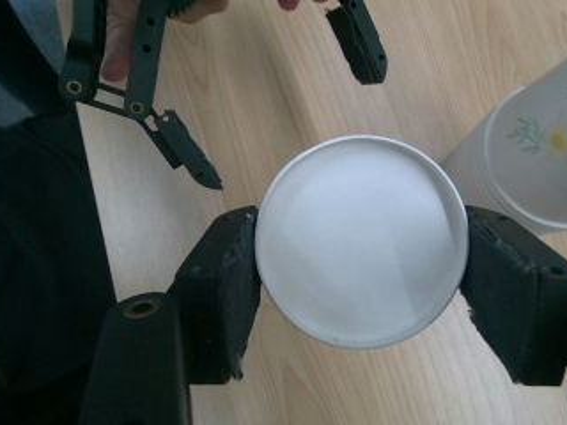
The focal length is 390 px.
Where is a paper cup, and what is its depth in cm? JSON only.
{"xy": [360, 227], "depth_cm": 9.3}
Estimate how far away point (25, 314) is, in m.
0.296
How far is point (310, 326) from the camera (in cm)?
9.0
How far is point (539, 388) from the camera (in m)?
0.254
